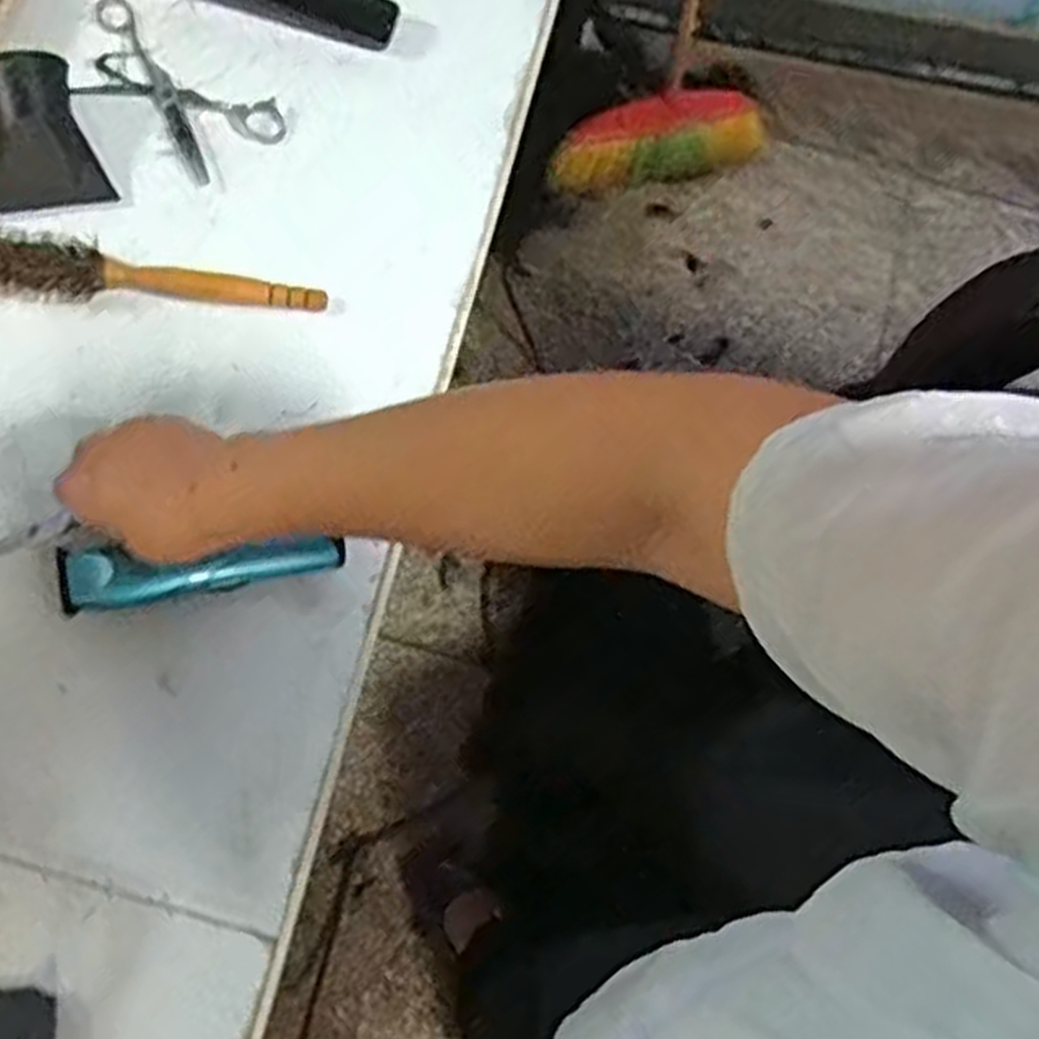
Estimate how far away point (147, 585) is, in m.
0.54
